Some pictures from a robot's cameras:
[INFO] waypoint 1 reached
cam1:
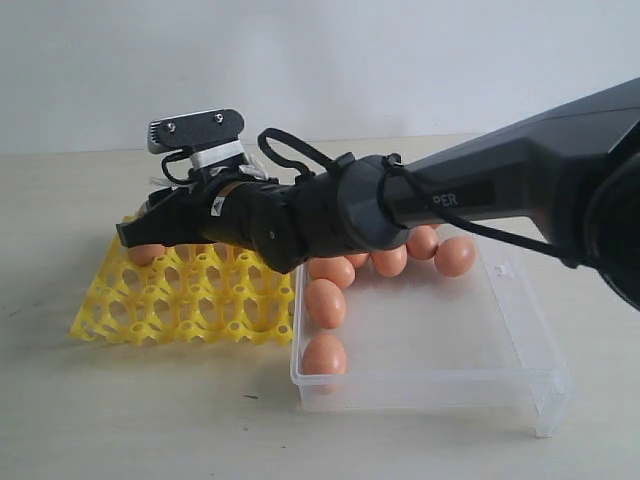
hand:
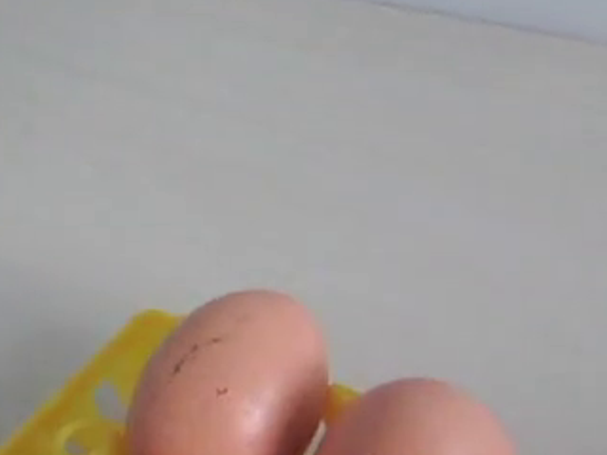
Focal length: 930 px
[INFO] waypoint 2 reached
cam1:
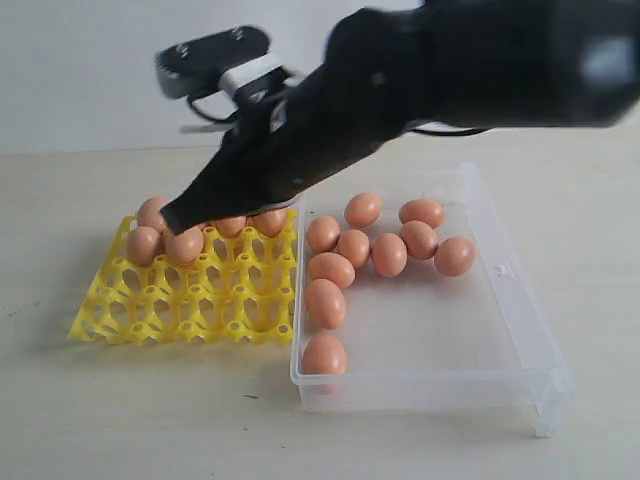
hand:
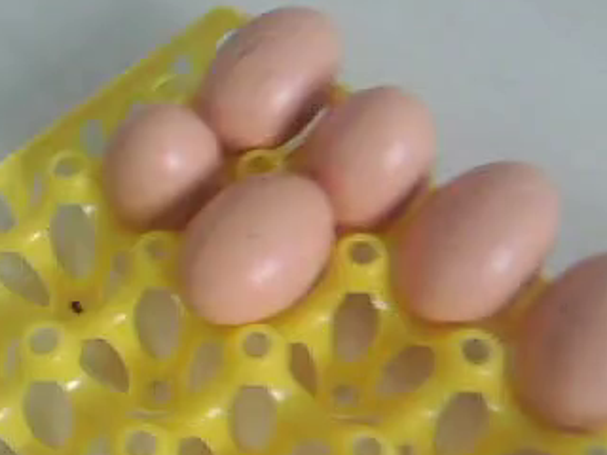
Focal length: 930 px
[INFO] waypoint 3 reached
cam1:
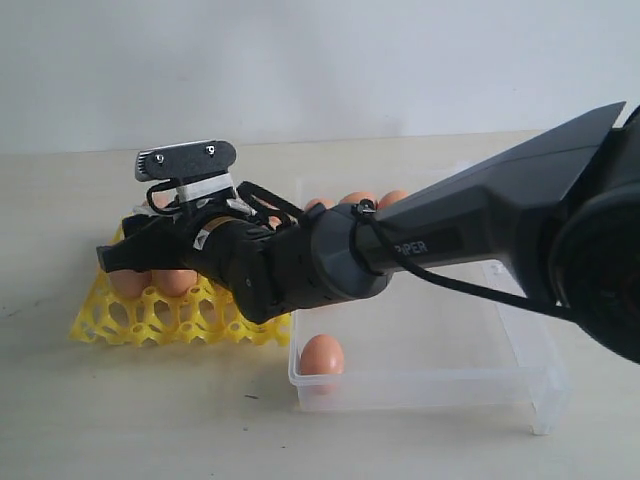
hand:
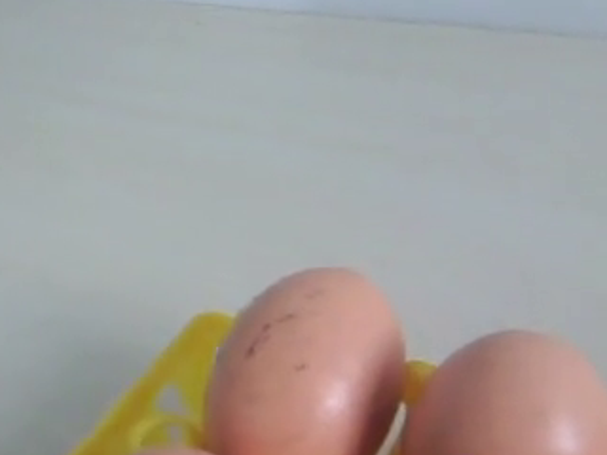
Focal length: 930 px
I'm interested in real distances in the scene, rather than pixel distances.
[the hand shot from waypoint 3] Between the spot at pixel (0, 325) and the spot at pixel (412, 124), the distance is 0.176 m.
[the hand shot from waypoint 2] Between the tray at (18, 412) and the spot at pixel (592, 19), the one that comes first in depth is the tray at (18, 412).
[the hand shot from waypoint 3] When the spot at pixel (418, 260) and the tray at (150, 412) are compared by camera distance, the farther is the spot at pixel (418, 260).
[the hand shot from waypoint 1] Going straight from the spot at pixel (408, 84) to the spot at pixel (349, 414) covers 0.229 m.
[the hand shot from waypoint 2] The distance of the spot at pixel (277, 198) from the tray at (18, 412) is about 0.104 m.
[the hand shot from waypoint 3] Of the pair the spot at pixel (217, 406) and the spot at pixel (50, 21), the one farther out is the spot at pixel (50, 21).
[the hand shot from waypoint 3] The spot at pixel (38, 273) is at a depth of 0.338 m.
